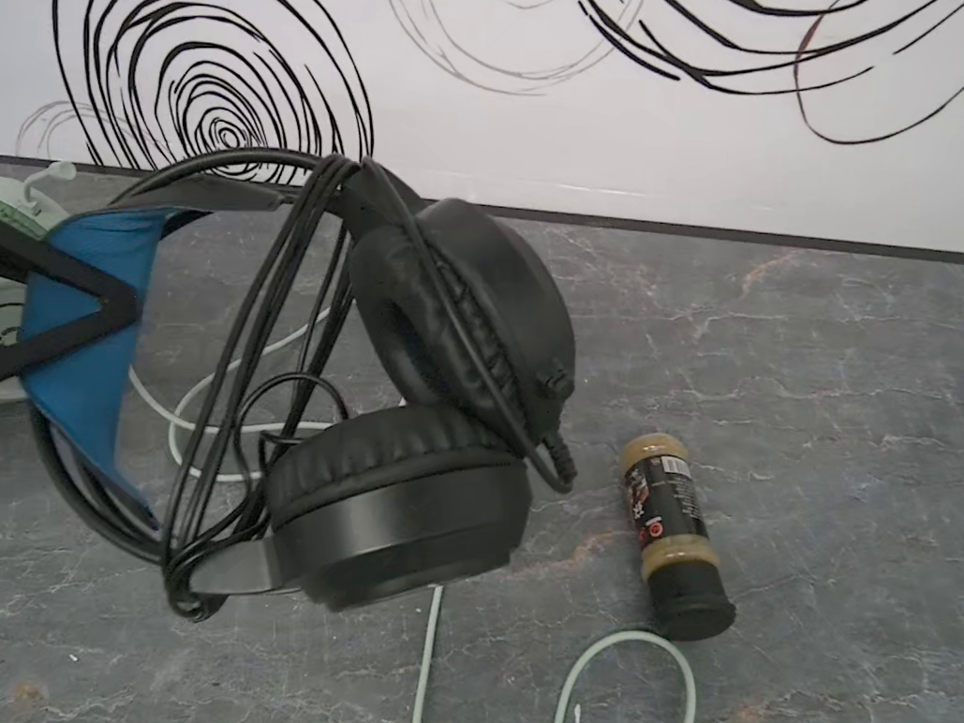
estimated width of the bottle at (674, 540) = 3.6 centimeters.
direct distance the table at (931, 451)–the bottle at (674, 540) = 20.6 centimeters.
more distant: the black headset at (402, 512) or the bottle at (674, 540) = The bottle.
